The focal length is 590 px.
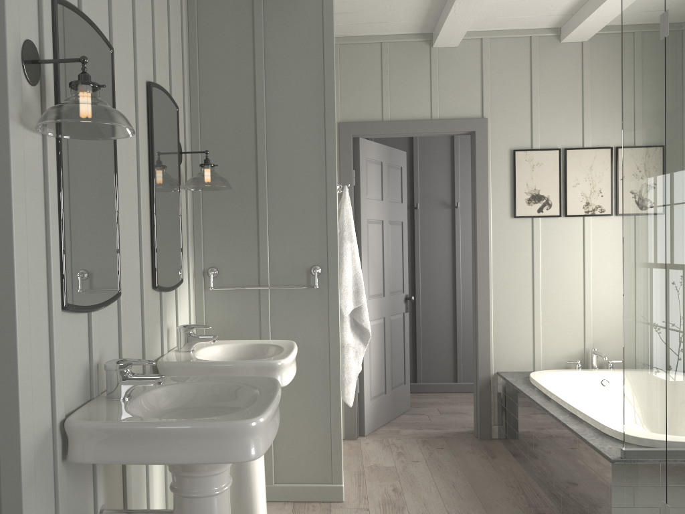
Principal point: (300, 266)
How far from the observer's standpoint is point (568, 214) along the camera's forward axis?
3.99m

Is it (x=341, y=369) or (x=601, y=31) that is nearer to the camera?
(x=341, y=369)

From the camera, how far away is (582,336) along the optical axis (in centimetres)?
403

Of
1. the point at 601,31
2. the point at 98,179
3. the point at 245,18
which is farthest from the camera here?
the point at 601,31

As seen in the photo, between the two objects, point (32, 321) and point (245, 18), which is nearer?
point (32, 321)

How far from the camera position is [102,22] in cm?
193

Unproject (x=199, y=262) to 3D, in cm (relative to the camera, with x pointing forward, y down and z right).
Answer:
(311, -2, -53)

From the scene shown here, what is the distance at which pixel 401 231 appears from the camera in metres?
4.73

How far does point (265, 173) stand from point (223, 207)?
11.0 inches

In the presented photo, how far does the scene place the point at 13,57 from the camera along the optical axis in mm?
1365

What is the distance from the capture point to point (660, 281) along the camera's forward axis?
2.09 metres

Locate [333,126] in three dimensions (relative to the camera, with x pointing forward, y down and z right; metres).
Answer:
(3.06, -0.72, 0.17)

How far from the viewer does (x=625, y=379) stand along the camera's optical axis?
2.37 m

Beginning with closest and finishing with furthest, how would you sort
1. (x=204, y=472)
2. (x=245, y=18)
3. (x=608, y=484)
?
(x=204, y=472) → (x=608, y=484) → (x=245, y=18)

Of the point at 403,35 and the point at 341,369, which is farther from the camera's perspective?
the point at 403,35

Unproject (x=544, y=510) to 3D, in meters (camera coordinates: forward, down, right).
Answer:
(2.96, 1.22, 1.22)

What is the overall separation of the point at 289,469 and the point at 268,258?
1.12 meters

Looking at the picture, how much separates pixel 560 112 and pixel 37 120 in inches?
140

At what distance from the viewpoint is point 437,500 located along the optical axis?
10.2 feet

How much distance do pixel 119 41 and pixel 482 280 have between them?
2.85m

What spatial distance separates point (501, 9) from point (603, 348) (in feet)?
7.61

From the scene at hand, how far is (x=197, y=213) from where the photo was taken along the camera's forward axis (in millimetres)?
3105

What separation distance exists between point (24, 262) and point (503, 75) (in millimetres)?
3540
